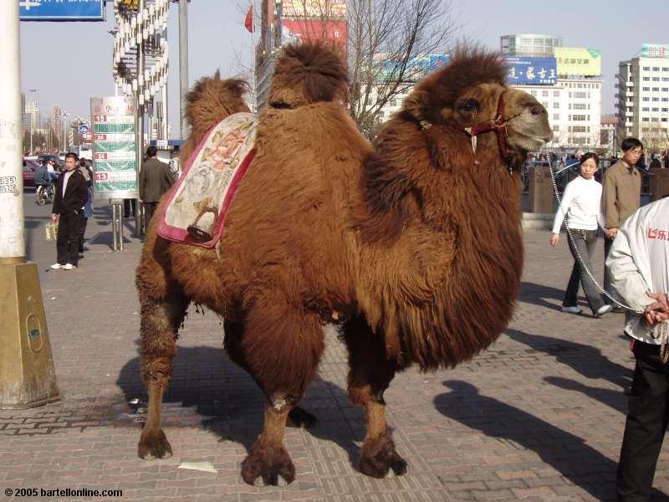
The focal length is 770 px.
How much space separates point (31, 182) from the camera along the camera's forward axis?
5047 centimetres

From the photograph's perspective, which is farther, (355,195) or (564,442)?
(564,442)

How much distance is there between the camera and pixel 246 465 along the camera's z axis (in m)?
4.96

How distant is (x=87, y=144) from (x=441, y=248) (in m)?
63.8

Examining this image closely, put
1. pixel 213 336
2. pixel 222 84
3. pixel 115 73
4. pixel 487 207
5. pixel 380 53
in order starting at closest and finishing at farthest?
pixel 487 207 → pixel 222 84 → pixel 213 336 → pixel 380 53 → pixel 115 73

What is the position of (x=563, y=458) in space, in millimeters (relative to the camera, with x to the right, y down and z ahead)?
(1607, 1460, 5430)

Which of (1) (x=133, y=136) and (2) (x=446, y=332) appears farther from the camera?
(1) (x=133, y=136)

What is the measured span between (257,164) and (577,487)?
9.58ft

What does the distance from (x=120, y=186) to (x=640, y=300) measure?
17596 millimetres

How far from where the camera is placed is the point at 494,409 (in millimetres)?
6633

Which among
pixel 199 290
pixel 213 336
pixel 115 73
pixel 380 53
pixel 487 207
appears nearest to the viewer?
pixel 487 207

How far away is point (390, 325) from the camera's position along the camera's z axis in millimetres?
4422

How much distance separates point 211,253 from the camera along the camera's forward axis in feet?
16.6

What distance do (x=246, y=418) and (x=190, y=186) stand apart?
2.06 m

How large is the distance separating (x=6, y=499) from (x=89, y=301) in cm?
796

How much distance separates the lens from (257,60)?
62.6 ft

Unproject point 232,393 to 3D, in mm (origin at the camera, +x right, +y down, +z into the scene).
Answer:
(-939, 1318, 7145)

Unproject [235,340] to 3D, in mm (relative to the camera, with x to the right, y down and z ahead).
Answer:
(-791, 717, 6168)

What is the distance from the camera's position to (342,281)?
4535 millimetres

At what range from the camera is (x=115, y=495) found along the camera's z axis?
186 inches

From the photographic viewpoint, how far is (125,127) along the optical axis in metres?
20.0

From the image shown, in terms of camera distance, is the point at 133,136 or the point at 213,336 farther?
the point at 133,136

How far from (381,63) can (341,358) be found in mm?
11540
